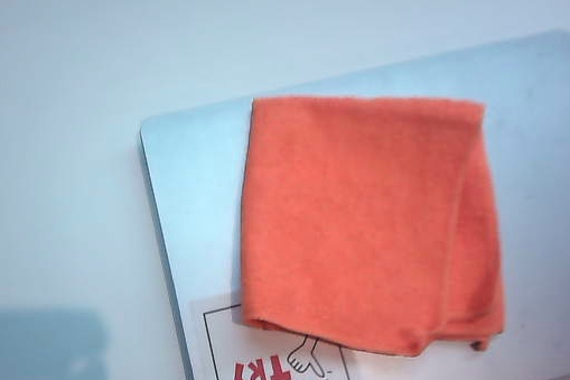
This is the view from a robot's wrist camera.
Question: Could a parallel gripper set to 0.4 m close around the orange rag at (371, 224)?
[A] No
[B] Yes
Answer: [B]

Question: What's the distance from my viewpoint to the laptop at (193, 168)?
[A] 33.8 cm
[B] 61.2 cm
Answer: [A]

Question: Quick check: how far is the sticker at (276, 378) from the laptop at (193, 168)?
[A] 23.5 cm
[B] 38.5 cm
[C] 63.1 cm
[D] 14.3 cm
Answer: [D]

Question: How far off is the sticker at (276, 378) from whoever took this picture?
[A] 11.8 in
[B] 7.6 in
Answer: [A]

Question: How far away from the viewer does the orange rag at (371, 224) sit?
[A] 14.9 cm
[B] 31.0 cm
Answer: [B]

